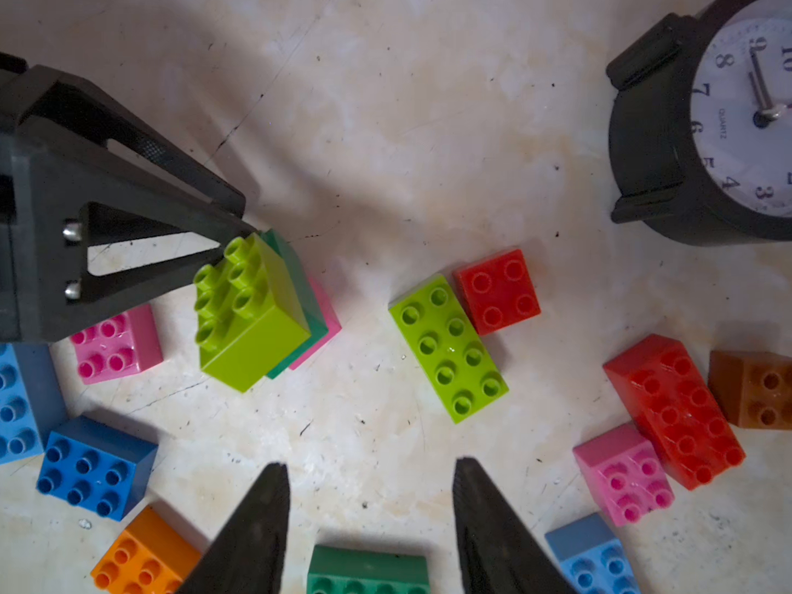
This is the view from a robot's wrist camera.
If the image is read out row by row starting from the top, is the lime brick seen at (430, 318) reached before the orange brick seen at (145, 566)?
yes

If this photo were placed immediately to the left of another photo, would the orange brick seen at (145, 566) be closer to the join than to this photo's outer edge?
no

From the wrist camera's view, which side of the blue brick seen at (10, 388) faces away from the gripper: left or right?
left

Rotate the picture so its left edge becomes the top. Is the lime brick seen at (430, 318) now above or below the orange brick seen at (145, 566)?
below

If a sideways scanning beam hits the blue brick seen at (10, 388) after the red four-stud block seen at (496, 286), is it travelling toward the left or right?
left

Which has less clearance from the photo's bottom edge, the orange brick seen at (145, 566) or the blue brick seen at (10, 388)?
the orange brick

